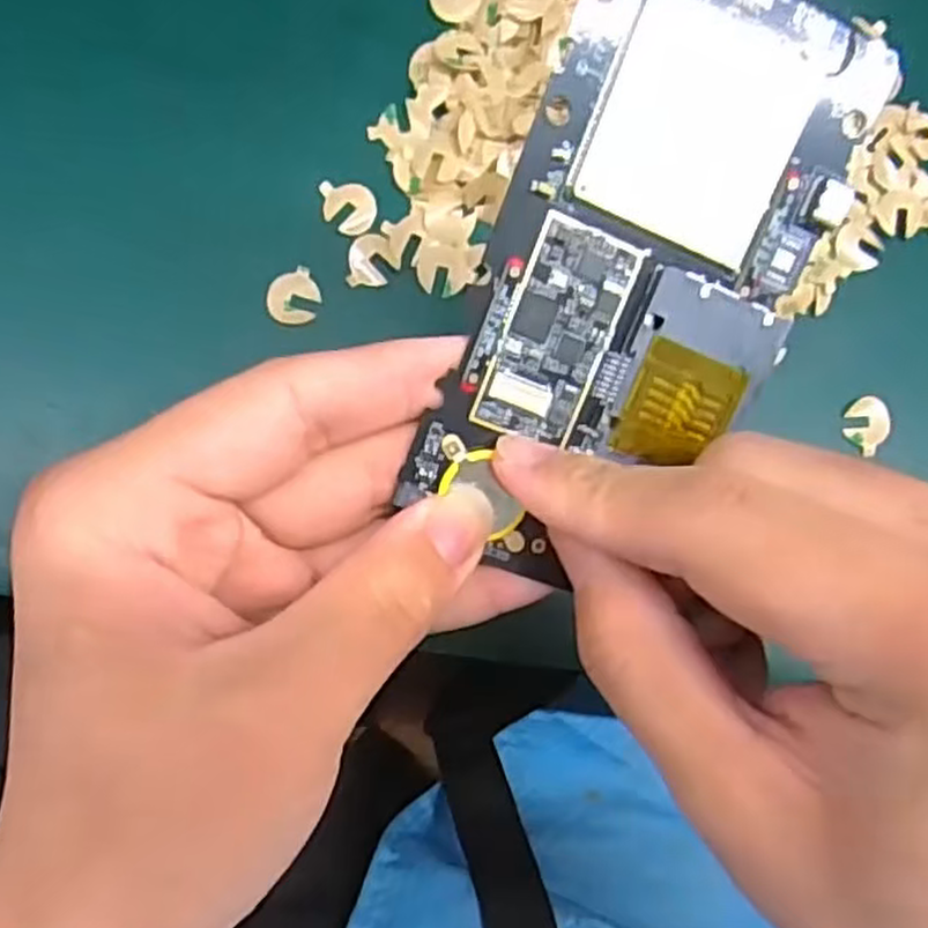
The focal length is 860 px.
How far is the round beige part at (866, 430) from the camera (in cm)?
30.2
